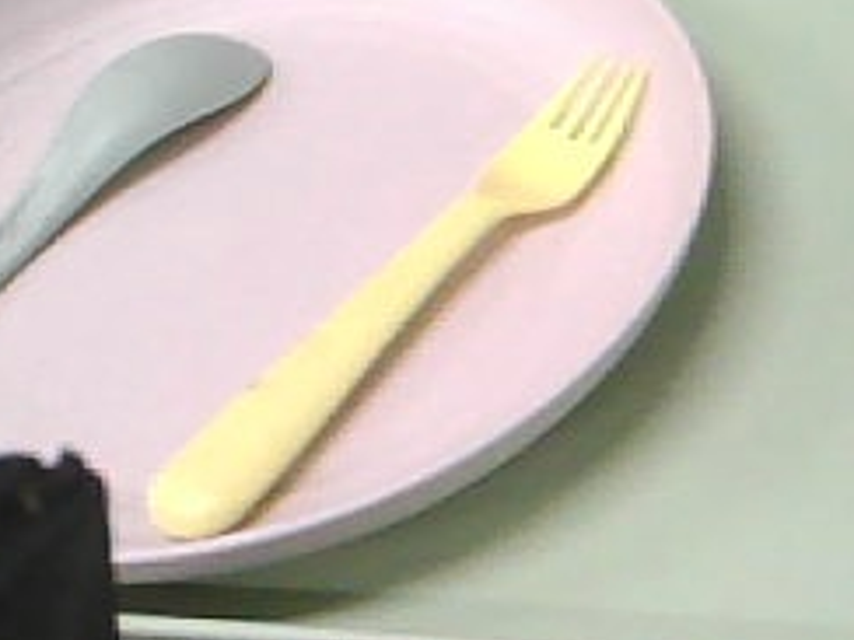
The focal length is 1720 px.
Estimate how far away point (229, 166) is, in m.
0.436
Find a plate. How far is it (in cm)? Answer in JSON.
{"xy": [418, 19], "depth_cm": 47.3}
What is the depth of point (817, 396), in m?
0.366
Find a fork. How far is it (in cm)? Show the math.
Location: (558, 152)
Edge pixels: (162, 530), (647, 70)
Apparent span = √((647 - 162)² + (530 - 70)²) = 668 px
Real span ≈ 15.9 cm
Distance = focal length · real span / apparent span = 1720 · 15.9 / 668 = 40.9 cm
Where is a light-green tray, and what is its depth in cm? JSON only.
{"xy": [799, 498], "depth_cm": 34.6}
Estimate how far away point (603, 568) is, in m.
0.337
